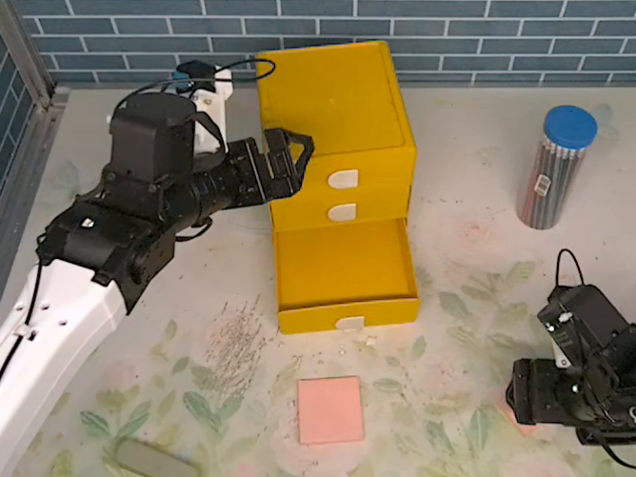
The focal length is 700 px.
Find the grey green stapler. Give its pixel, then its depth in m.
(156, 464), 0.806 m
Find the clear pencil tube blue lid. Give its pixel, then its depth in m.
(569, 129), 0.919 m
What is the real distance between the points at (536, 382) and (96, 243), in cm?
47.7
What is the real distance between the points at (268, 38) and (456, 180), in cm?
39.9
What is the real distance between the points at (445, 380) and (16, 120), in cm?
82.8
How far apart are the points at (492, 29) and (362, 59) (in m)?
0.323
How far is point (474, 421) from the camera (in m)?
0.872
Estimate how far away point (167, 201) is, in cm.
57.1
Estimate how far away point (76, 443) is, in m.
0.854
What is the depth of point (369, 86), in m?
0.931
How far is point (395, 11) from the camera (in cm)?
115.1
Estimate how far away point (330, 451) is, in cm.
84.9
